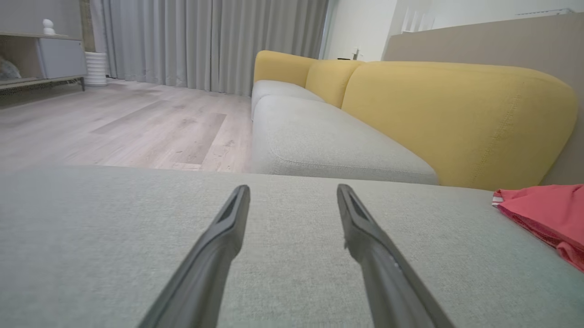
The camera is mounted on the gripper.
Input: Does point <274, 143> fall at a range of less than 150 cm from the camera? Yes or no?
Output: yes
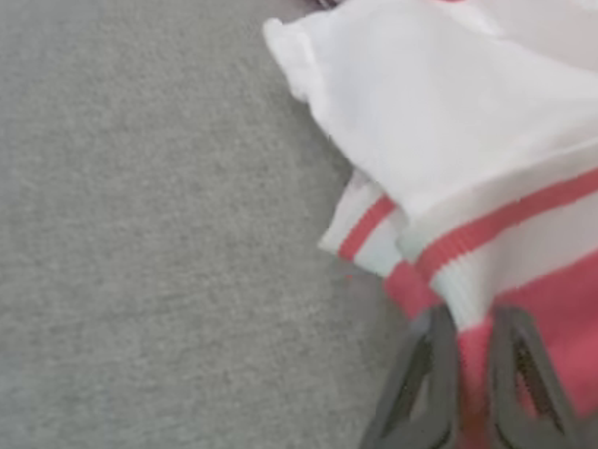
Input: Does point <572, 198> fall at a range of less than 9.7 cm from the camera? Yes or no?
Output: no
